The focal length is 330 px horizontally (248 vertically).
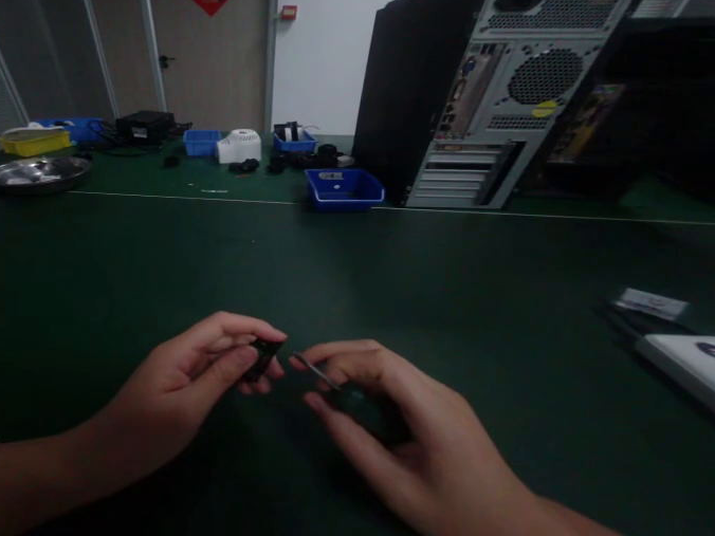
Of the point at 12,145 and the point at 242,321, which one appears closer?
the point at 242,321

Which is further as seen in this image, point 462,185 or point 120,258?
point 462,185

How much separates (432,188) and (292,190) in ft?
0.798

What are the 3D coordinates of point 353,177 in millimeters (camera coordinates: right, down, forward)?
(0, -222, 617)

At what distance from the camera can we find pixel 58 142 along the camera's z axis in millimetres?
647

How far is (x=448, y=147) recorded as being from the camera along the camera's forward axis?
538mm

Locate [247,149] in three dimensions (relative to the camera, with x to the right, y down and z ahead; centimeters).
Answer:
(-24.1, -36.6, 69.7)

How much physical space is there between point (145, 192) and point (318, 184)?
0.339 m

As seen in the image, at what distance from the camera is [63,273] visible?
0.456 meters

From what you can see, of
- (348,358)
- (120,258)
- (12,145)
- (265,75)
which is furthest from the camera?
(265,75)

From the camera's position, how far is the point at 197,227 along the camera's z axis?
1.699 ft

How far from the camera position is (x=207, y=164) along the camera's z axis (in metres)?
0.688

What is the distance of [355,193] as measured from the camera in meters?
0.615

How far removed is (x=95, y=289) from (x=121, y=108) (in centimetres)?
345.9

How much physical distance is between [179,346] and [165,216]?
413 mm

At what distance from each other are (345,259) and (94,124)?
37.05 inches

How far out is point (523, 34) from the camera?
1.346ft

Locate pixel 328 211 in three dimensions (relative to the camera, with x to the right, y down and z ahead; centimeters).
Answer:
(-4.4, -12.9, 58.5)

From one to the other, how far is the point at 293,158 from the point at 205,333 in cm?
64.3

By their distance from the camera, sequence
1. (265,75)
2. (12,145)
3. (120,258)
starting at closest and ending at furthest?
(120,258)
(12,145)
(265,75)

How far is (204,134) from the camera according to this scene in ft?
2.535

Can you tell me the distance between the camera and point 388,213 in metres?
0.617

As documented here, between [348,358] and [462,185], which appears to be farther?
[462,185]
